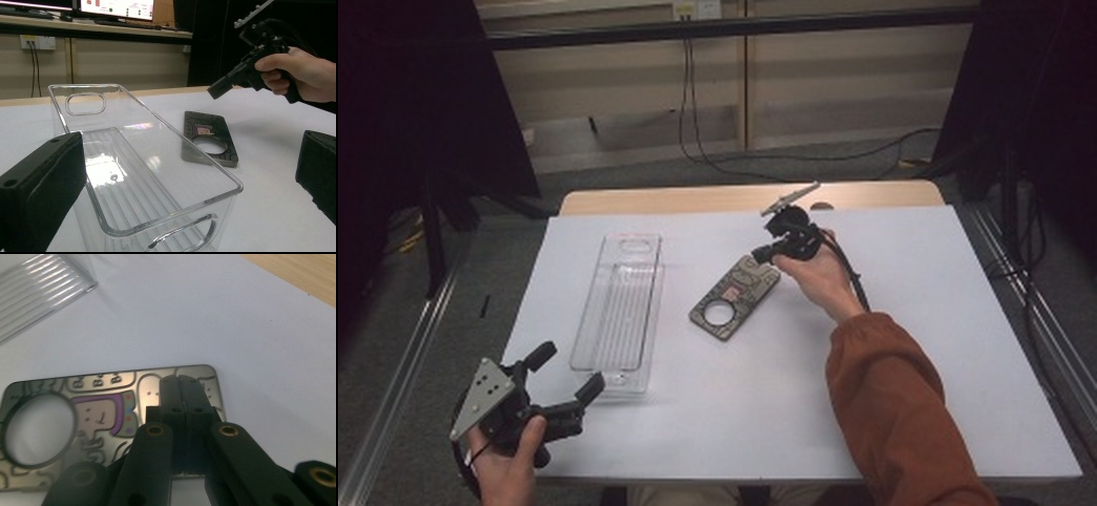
Looking through the camera, the card near (92, 416) is about 0.154 meters away.
The surface at (47, 328) appears at a camera distance of 0.205 meters.
Looking through the camera, the surface at (209, 274) is about 0.225 meters away.
Measured from the camera, the surface at (308, 311) is 0.199 meters away.
In this image, the depth of the surface at (49, 408) is roughly 0.170 meters.
In this image, the depth of the surface at (334, 436) is roughly 0.154 meters.
